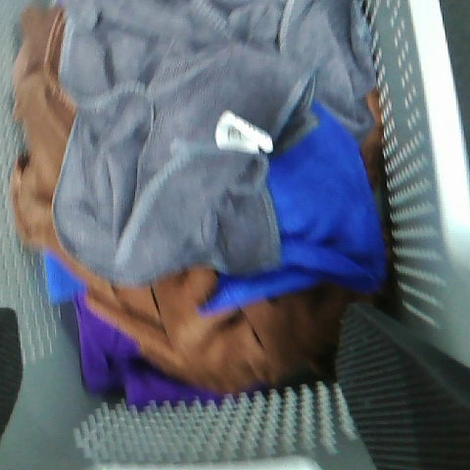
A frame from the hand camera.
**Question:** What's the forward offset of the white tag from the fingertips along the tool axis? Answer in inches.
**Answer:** 5.5 inches

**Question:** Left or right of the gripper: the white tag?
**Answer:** Right

